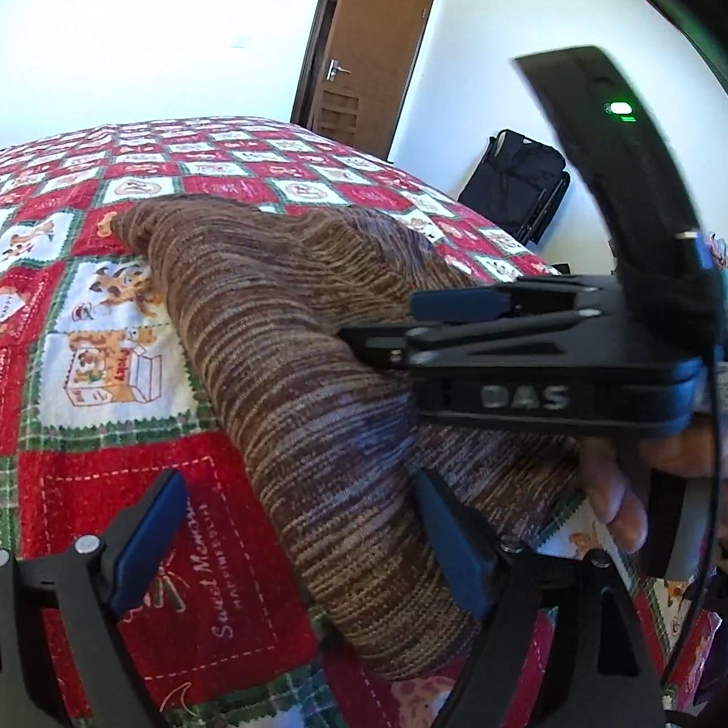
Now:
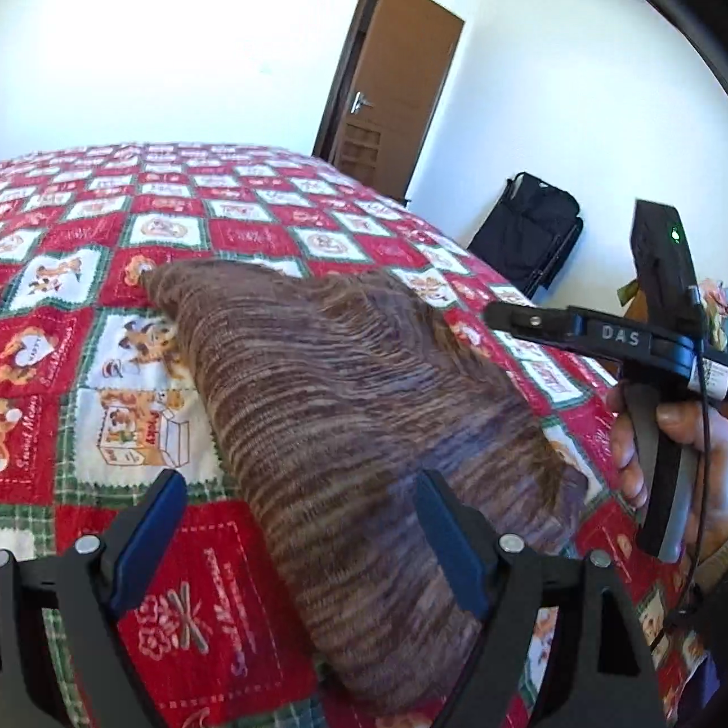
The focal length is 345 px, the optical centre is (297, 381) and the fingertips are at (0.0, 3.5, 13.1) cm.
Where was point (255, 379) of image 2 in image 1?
[234, 287]
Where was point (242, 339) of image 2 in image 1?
[219, 251]
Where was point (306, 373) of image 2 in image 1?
[287, 291]
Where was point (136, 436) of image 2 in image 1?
[105, 374]
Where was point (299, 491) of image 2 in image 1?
[286, 393]
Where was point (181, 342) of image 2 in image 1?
[153, 273]
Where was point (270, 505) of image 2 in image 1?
[252, 416]
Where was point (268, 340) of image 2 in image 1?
[247, 257]
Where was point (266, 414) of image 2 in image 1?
[247, 318]
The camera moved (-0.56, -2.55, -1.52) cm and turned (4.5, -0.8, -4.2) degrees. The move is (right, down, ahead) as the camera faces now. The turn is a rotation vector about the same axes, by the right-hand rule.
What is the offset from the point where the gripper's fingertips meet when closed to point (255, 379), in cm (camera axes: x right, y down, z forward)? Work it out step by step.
In image 1: (234, 287)
Lens distortion: small
Corrected for the turn = (234, 287) rotated by (-4.5, 0.8, 4.2) degrees = (246, 312)
Parallax in y = 312 - 379 = -67 px
Pixels from centre = 312 - 381 = -69 px
Depth = (focal length * move down - pixels from centre * move ahead) / parallax = (345 * (-2.55) - (-69) * (-1.52)) / (-67) = (-879.75 - 104.88) / (-67) = -984.63 / (-67) = 14.7 cm
Right of the camera = (x - centre x) * depth / focal length = (255 - 297) * 14.7 / 345 = -1.8 cm
Down from the camera = (y - centre y) * depth / focal length = (379 - 381) * 14.7 / 345 = -0.1 cm
Offset = (right, down, depth) - fingertips = (-1.8, -0.1, 14.7) - (0.0, 3.5, 13.1) = (-1.8, -3.6, 1.6) cm
Between the fingers? no
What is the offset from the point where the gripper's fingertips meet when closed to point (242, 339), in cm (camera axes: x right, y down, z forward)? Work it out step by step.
In image 1: (219, 251)
Lens distortion: too large to triangulate
Depth: about 17.3 cm
Right of the camera = (x - centre x) * depth / focal length = (242 - 297) * 17.3 / 345 = -2.8 cm
Down from the camera = (y - centre y) * depth / focal length = (339 - 381) * 17.3 / 345 = -2.1 cm
Offset = (right, down, depth) - fingertips = (-2.8, -2.1, 17.3) - (0.0, 3.5, 13.1) = (-2.8, -5.6, 4.2) cm
Between the fingers? no
